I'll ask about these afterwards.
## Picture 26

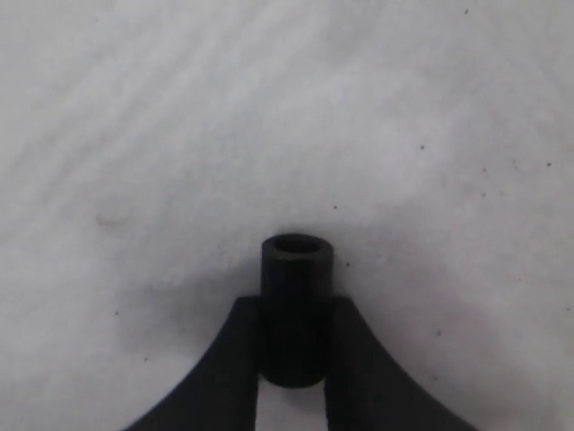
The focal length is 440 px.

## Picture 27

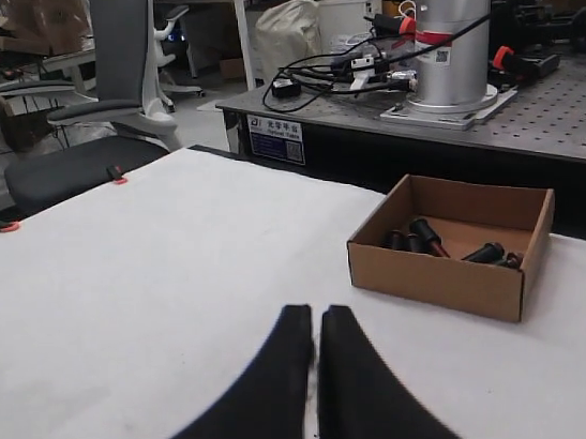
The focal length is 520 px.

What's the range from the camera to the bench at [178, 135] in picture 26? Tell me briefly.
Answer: It's about 11.1 centimetres away.
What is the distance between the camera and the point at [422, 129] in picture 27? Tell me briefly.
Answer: Depth: 67.7 centimetres.
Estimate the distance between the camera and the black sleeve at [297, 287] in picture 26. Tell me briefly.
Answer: Approximately 10.2 centimetres.
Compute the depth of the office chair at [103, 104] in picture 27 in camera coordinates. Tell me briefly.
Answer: The depth is 152.8 centimetres.
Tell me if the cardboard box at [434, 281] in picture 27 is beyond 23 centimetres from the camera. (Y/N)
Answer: Y.
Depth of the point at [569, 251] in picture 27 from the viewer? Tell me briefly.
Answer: 49.4 centimetres, roughly.
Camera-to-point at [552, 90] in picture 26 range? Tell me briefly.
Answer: The point at [552, 90] in picture 26 sits about 10.8 centimetres away.
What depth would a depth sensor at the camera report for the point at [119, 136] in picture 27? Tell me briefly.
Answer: Maybe 204.0 centimetres.
